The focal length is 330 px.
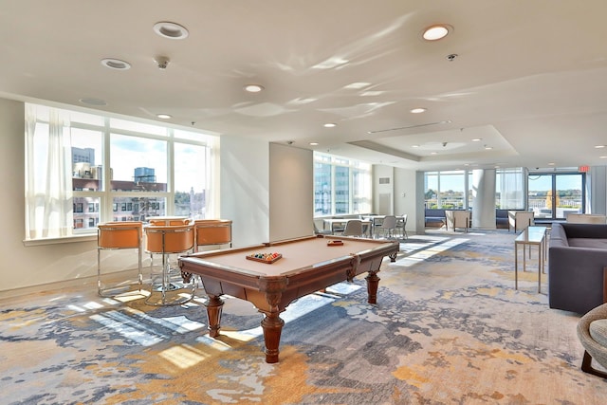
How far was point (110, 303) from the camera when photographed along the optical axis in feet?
13.0

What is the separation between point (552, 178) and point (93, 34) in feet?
63.3

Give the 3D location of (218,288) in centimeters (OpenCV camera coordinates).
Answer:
(-74, 76, 285)

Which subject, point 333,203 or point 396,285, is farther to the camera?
point 333,203

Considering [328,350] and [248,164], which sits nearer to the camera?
[328,350]

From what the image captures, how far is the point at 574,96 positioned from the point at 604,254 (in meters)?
1.70

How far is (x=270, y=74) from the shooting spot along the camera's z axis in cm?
297

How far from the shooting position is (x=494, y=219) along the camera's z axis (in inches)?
522

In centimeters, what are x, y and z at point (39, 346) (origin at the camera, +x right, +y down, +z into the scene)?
(-227, 124, 280)

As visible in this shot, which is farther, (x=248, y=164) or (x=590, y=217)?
(x=590, y=217)

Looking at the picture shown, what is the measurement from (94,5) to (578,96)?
4.48 m

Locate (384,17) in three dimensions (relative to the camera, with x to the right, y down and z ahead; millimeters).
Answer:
(508, -1159, 2037)

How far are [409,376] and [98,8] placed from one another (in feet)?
10.2

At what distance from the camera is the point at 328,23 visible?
2.12 metres

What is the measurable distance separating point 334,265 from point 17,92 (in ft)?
12.3

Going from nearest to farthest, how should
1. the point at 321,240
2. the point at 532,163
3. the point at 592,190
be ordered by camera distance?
the point at 321,240 → the point at 532,163 → the point at 592,190

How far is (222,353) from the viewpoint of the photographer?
267 centimetres

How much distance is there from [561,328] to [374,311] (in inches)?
69.5

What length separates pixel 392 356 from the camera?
2.60 meters

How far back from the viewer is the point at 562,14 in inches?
77.6

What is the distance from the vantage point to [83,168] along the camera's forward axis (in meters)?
5.17

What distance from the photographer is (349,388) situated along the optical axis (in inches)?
85.3

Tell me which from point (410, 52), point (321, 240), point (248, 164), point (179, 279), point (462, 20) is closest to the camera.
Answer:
point (462, 20)
